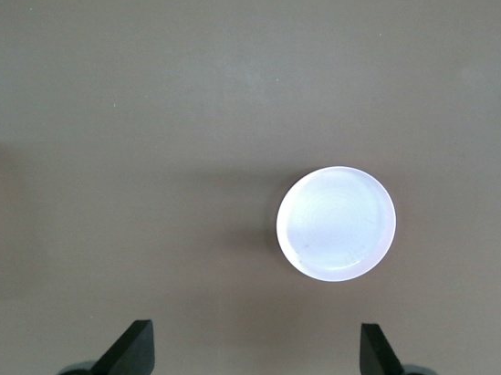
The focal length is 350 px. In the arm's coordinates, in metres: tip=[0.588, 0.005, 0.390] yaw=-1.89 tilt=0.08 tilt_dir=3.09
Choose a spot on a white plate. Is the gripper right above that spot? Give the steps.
White plate: pixel (337, 219)
Spot straight below the gripper: (268, 192)
Gap right in the image ≈ 0.108 m
Gap up in the image ≈ -0.044 m
Image right, in the arm's axes = (cos(yaw), sin(yaw)) = (cos(-1.89), sin(-1.89)) = (-0.314, -0.949)
Image up, in the arm's axes = (-sin(yaw), cos(yaw)) = (0.949, -0.314)
Move = gap right × image right + gap up × image up = 0.108 × (-0.314, -0.949) + (-0.044) × (0.949, -0.314) = (-0.076, -0.089) m
Target = tip + move = (0.588, 0.005) + (-0.076, -0.089) = (0.512, -0.084) m
Distance to move = √((-0.076)² + (-0.089)²) = 0.117 m
Lined up (within 0.02 m)? 0.117 ≥ 0.02, so no
